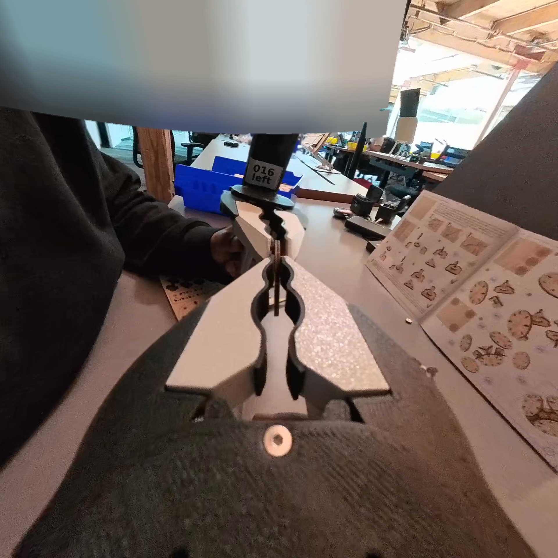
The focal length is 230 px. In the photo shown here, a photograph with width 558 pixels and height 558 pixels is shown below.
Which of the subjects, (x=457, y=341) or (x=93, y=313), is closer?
(x=93, y=313)

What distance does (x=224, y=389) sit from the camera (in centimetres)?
6.5

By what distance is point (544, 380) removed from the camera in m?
0.228

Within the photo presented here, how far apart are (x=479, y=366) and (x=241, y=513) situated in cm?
34.2

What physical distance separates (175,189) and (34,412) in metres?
0.520

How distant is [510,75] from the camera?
4.753 m

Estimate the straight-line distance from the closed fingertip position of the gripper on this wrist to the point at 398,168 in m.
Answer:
2.878

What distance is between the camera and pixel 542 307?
0.243 m

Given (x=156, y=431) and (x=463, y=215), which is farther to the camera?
(x=463, y=215)

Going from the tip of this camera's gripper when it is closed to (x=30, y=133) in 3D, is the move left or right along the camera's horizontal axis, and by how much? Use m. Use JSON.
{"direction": "left", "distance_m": 0.208}

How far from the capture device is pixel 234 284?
0.106 meters

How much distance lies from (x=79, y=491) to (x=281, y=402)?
0.200 m

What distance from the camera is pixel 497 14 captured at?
4.384 metres

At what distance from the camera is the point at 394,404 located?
0.061 meters

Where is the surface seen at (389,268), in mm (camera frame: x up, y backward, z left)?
(19, -434, -206)

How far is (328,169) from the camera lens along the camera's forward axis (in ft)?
4.442

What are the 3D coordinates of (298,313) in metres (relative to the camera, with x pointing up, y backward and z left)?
(-0.015, -0.098, -0.008)

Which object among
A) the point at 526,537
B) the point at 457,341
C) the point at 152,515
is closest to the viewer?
the point at 152,515

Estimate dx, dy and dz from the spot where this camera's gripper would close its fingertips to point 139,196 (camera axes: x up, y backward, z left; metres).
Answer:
(0.123, -0.239, 0.234)

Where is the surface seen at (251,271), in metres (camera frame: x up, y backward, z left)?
(0.004, -0.116, 0.014)

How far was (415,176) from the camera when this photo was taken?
225.9 centimetres

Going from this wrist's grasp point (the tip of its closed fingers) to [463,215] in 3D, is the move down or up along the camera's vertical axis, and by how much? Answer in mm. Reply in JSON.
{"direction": "up", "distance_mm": 78}

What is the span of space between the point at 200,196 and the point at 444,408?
0.615 m

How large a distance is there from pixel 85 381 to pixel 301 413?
20.1cm

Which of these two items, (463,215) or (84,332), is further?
(463,215)

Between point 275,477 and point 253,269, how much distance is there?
85 mm

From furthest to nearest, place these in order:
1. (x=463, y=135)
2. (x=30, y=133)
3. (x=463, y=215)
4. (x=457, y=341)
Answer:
1. (x=463, y=135)
2. (x=463, y=215)
3. (x=457, y=341)
4. (x=30, y=133)
